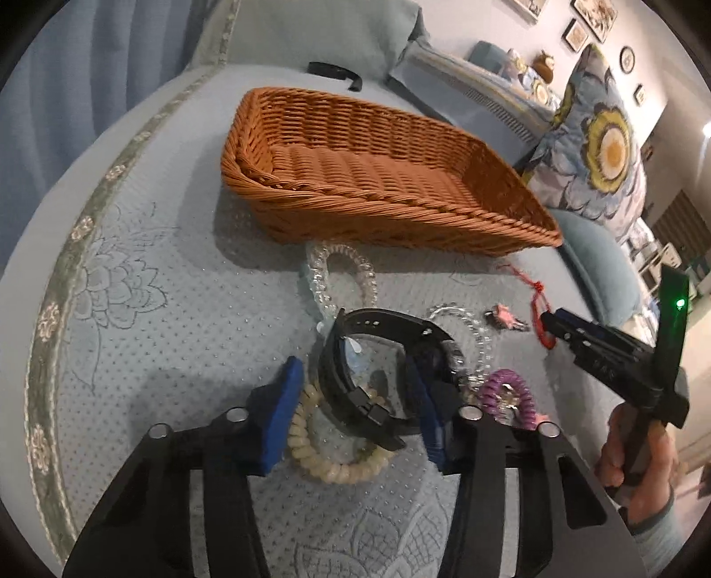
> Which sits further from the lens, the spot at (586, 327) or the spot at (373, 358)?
the spot at (586, 327)
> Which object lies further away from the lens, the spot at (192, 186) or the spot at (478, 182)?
the spot at (478, 182)
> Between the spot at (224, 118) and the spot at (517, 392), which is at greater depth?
the spot at (224, 118)
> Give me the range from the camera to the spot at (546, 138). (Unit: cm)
35 centimeters
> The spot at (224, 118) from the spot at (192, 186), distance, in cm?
17 centimeters
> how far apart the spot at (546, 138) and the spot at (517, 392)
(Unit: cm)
47 centimeters
